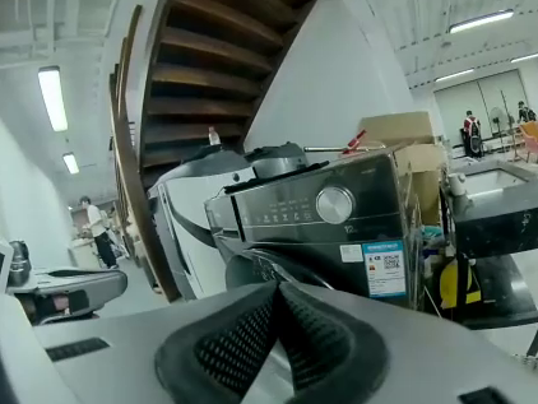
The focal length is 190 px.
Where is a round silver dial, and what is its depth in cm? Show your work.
Pixel: (333, 204)
Edge pixels: (315, 205), (353, 205)
Size in pixels = 353 - 315 = 38 px
Actual size ≈ 7.0 cm
Depth = focal length × actual size / size in pixels = 190 × 7.0 / 38 = 35.0 cm
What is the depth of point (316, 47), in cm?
170.8
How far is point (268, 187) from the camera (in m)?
0.445
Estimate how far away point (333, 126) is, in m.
1.830
